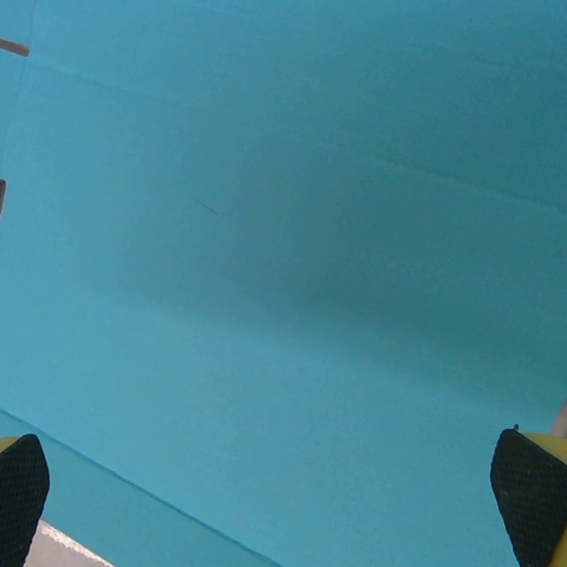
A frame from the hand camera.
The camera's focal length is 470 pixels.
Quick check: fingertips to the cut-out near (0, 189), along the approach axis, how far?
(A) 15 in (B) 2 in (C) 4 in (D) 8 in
(C)
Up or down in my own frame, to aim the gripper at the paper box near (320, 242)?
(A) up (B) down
(A)
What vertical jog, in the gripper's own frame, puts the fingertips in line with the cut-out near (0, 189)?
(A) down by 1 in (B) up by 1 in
(B)
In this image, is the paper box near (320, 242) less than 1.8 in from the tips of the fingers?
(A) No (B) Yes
(A)
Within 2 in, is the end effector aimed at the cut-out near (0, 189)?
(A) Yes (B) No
(B)
